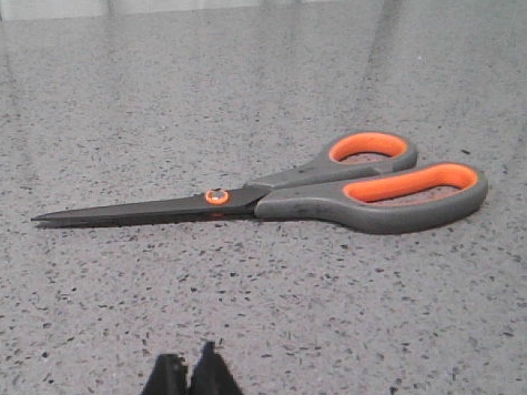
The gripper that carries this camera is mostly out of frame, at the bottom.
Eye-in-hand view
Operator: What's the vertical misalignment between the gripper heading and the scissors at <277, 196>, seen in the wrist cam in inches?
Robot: Up by 0.1 inches
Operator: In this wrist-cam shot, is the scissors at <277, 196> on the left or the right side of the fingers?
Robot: Right
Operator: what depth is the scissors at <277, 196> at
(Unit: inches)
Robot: 9.7 inches
